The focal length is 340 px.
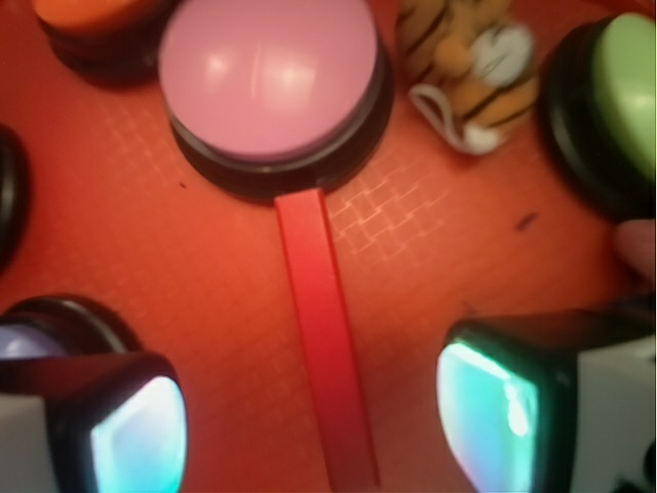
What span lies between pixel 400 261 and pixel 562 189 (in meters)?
0.07

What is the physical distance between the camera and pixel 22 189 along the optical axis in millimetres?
140

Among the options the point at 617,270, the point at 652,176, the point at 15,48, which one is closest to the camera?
the point at 652,176

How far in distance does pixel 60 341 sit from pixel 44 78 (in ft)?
0.42

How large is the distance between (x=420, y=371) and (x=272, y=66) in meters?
0.12

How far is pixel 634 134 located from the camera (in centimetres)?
9.5

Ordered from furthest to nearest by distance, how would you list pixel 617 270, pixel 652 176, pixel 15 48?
pixel 15 48
pixel 617 270
pixel 652 176

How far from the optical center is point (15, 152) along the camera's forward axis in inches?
5.54

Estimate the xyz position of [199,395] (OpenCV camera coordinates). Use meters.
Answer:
(-0.044, 0.057, 0.131)

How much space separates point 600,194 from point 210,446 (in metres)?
0.17

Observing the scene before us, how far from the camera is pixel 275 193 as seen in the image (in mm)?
119

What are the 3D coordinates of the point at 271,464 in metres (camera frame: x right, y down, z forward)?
(-0.016, 0.082, 0.126)

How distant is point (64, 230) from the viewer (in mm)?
141

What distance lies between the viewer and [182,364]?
0.433ft

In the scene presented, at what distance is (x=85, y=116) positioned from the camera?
0.14m

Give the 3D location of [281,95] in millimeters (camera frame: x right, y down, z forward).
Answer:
(-9, -47, 100)

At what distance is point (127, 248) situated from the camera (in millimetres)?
138

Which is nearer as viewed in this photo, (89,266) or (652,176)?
(652,176)

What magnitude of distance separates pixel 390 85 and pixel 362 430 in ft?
0.37

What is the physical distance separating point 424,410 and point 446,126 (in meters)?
0.10

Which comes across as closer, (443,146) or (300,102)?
(300,102)

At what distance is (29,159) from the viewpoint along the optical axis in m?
0.15

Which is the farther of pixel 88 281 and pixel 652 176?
pixel 88 281
